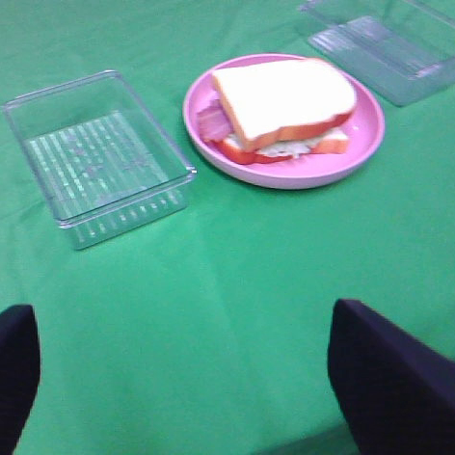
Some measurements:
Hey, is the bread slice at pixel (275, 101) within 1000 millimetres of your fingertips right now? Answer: Yep
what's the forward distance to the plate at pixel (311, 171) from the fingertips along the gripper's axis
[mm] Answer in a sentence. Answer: Looking down the gripper's axis, the fingertips are behind the plate at pixel (311, 171) by 369 millimetres.
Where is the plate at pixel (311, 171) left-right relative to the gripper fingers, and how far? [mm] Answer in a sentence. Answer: Seen from the wrist camera, the plate at pixel (311, 171) is offset from the fingertips by 139 millimetres to the right.
